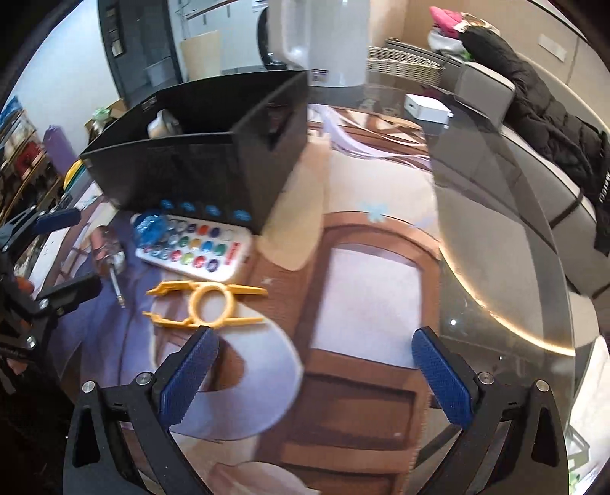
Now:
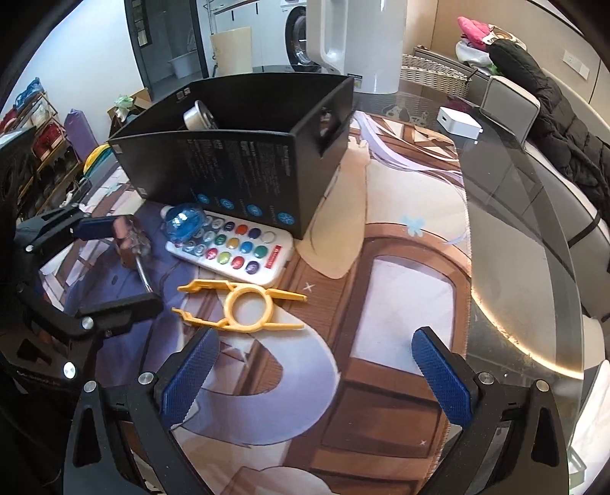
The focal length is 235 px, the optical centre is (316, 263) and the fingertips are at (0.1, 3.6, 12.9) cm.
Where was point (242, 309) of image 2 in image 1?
[206, 307]
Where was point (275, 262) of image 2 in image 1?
[234, 258]
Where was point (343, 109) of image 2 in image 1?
[298, 104]
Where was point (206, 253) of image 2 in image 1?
[171, 255]
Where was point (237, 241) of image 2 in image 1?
[199, 241]
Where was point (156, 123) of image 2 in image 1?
[124, 134]
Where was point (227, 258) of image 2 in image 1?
[190, 259]
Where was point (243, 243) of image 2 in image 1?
[205, 243]
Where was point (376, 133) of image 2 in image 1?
[339, 124]
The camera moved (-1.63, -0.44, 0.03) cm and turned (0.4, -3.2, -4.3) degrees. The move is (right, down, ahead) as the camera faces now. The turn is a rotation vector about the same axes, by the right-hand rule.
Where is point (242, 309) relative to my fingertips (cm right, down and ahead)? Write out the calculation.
In image 1: (206, 307)
Lens distortion: too large to triangulate
Depth ≈ 12.3 cm
Right of the camera ≈ -4.0 cm
Down from the camera ≈ 2.5 cm
From the fingertips = (right, down, depth) - fingertips = (-4.0, 2.5, 12.3) - (0.1, 3.6, 12.9) = (-4.1, -1.1, -0.6) cm
Is that point where the fingertips would close? maybe
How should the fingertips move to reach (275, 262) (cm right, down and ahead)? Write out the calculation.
In image 1: (234, 258)
Lens distortion: too large to triangulate
Depth ≈ 13.1 cm
Right of the camera = (x - centre x) * depth / focal length = (275 - 316) * 13.1 / 235 = -2.3 cm
Down from the camera = (y - centre y) * depth / focal length = (262 - 263) * 13.1 / 235 = -0.1 cm
From the fingertips = (right, down, depth) - fingertips = (-2.3, -0.1, 13.1) - (0.1, 3.6, 12.9) = (-2.4, -3.7, 0.2) cm
Is that point where the fingertips would close? no
